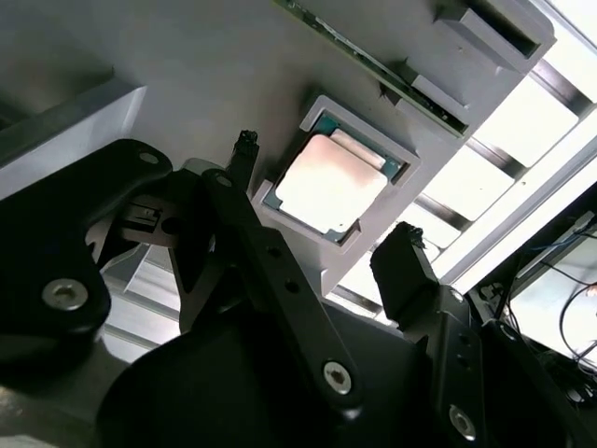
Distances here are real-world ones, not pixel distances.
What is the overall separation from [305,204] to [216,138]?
5.4 cm

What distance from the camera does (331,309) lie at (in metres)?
0.086

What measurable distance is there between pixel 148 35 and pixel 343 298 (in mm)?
185

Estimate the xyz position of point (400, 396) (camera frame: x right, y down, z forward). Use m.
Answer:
(0.020, 0.034, 0.073)

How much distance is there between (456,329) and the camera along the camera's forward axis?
94 millimetres

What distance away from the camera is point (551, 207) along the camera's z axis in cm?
20.5

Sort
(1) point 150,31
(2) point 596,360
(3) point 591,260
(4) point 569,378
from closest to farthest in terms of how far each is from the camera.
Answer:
(1) point 150,31
(3) point 591,260
(2) point 596,360
(4) point 569,378

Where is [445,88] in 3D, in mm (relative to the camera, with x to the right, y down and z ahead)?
(66, -60, 165)

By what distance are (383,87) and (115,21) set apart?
0.118m

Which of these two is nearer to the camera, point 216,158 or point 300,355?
point 300,355

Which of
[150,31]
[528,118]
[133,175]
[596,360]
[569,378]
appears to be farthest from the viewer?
[569,378]

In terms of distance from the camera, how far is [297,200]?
0.181 metres

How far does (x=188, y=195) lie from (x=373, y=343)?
63 millimetres

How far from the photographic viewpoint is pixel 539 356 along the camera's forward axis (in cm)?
145.9

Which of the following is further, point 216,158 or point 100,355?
point 216,158

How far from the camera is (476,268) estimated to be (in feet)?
0.751

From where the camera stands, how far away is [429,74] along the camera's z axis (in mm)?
161

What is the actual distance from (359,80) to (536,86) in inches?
3.33

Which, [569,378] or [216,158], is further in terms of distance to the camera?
[569,378]

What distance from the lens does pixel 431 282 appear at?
122 millimetres

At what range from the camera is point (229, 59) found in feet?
0.526

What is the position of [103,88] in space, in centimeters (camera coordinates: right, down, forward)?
(-7.9, -5.5, 15.0)

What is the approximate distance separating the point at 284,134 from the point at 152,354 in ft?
0.439
